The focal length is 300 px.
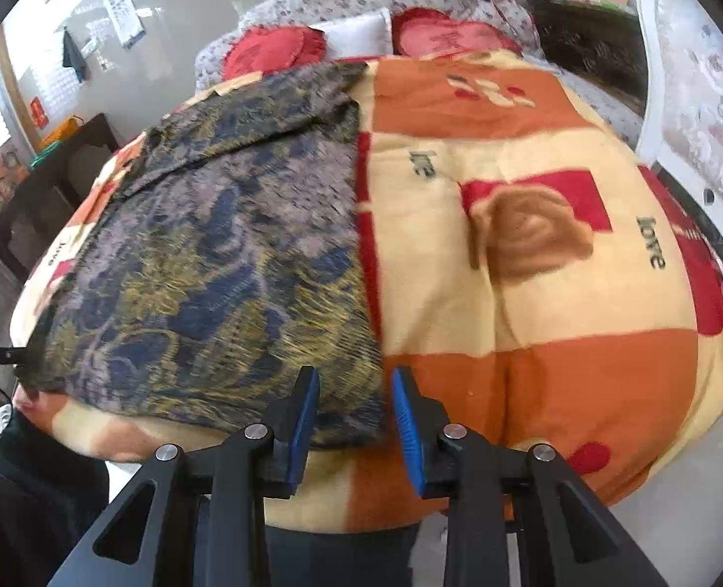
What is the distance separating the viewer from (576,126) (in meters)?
0.264

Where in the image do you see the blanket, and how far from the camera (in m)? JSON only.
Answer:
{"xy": [528, 312], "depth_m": 0.192}

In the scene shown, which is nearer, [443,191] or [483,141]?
[443,191]

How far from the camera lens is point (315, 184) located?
0.769ft

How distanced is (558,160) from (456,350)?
246 millimetres

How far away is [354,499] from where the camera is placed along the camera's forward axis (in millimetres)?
116

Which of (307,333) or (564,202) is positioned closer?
(307,333)

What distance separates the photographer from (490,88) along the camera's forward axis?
349mm

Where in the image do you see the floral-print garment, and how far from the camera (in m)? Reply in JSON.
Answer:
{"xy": [220, 263], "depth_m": 0.194}

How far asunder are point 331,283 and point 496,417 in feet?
0.411

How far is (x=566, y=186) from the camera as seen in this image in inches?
8.67

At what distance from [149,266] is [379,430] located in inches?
8.96

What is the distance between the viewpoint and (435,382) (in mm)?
143

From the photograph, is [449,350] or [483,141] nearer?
[449,350]

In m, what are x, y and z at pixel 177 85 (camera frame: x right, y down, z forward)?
(-0.983, -1.130, 1.096)

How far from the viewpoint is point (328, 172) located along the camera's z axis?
9.28 inches

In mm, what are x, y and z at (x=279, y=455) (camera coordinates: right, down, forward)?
(-22, 43, 70)

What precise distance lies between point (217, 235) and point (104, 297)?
0.454 ft

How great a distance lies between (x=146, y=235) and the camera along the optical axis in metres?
0.248
